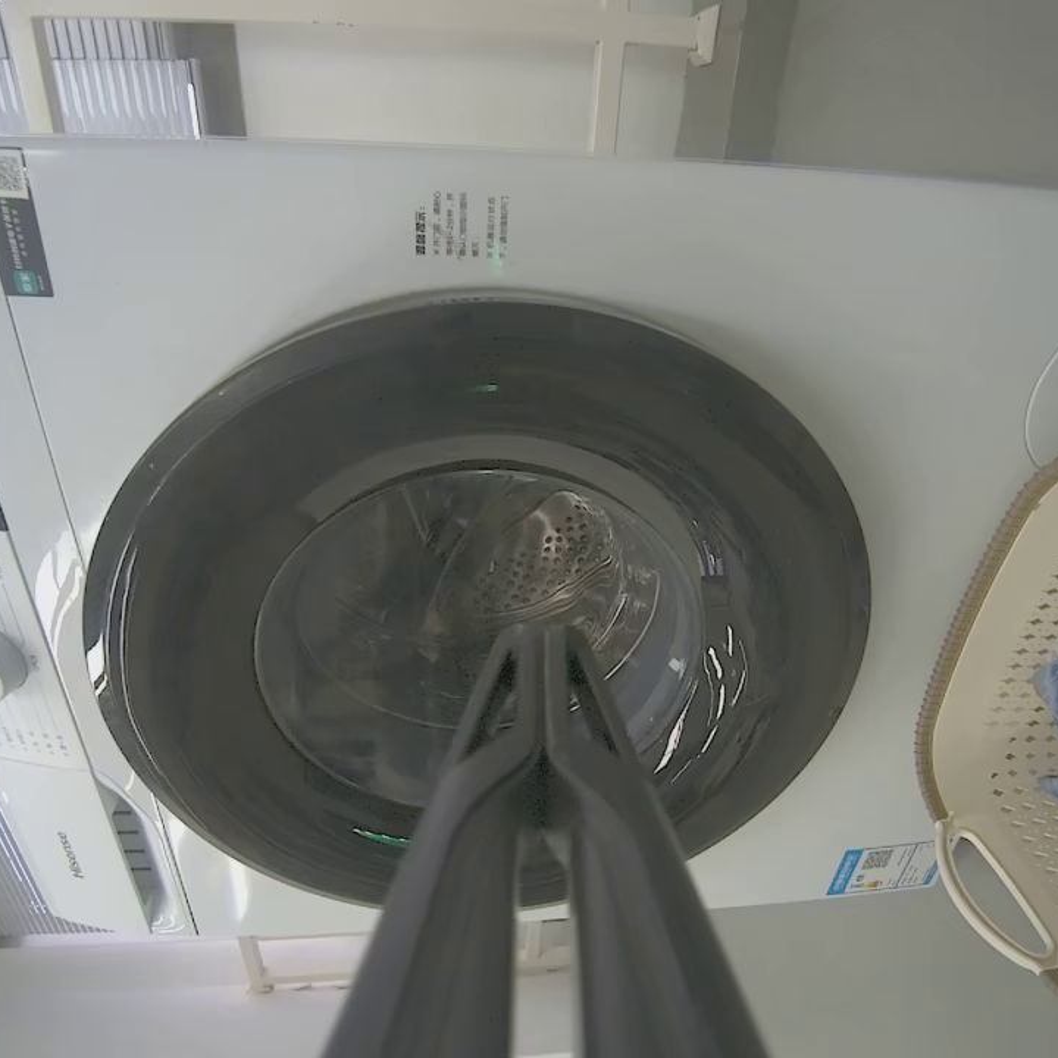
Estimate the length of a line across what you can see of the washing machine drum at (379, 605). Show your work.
Physical span ≈ 44.2 cm
Edge pixels: (97, 650), (860, 530)
Span in the image = sqrt((860 - 97)^2 + (650 - 530)^2) = 772 px
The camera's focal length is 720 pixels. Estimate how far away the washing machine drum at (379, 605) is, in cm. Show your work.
Depth = focal length * physical span / span in the image = 720 * 44.2 / 772 = 41.2 cm
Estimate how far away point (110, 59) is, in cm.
108.9
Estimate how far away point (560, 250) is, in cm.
36.8
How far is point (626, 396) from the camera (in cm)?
36.4
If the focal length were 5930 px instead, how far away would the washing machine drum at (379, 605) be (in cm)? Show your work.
Depth = focal length * physical span / span in the image = 5930 * 44.2 / 772 = 339.5 cm
